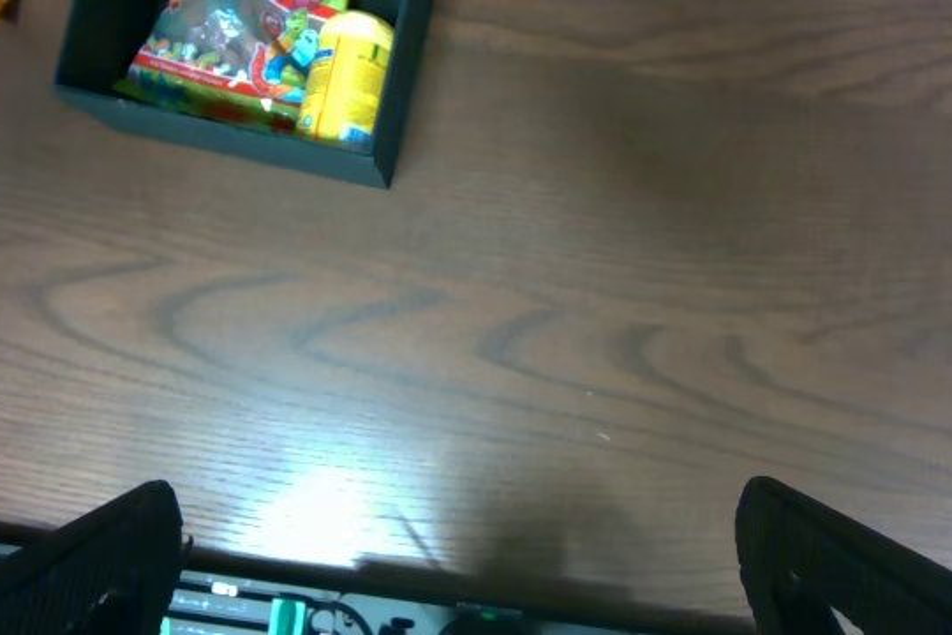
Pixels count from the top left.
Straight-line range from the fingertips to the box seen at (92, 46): 405 millimeters.
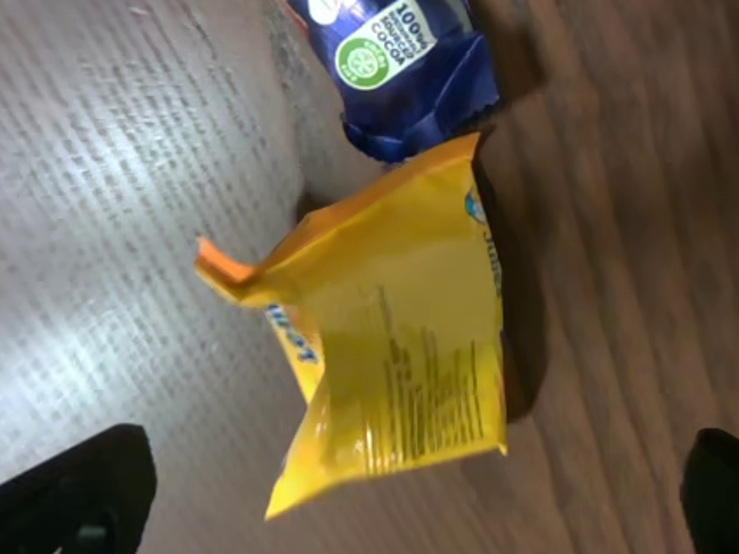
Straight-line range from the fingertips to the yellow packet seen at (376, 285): 33 millimeters.
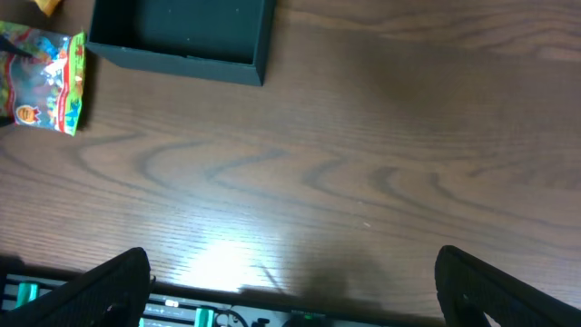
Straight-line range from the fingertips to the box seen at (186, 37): 407 millimeters.
